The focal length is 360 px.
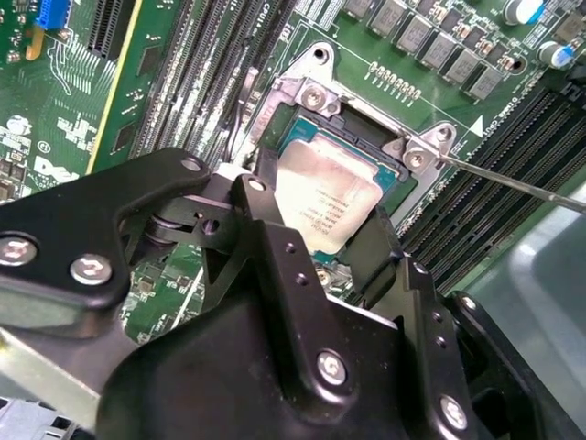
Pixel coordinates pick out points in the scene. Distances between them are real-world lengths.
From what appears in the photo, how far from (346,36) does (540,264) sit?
12.3 centimetres

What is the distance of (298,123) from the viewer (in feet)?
0.448

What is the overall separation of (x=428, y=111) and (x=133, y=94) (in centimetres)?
10.6

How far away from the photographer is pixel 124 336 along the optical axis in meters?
0.066

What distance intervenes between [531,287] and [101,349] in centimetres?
16.1

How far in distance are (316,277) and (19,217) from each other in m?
0.060

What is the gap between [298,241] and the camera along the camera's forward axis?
3.64 inches

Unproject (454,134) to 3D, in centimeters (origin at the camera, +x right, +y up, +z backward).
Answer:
(6.3, 3.2, -13.9)

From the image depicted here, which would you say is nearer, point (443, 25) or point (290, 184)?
point (443, 25)

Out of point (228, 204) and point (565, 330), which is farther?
point (565, 330)

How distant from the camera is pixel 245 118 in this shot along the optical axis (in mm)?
140

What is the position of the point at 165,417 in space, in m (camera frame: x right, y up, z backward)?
(-0.018, -0.028, -0.050)

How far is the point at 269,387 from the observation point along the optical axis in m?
0.062

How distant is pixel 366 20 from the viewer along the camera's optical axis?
0.121 m

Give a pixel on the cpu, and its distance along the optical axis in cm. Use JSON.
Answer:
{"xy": [331, 192], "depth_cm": 14.8}

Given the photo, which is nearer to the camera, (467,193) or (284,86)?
(284,86)

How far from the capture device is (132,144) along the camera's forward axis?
14.2 centimetres

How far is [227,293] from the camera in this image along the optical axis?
0.097 metres
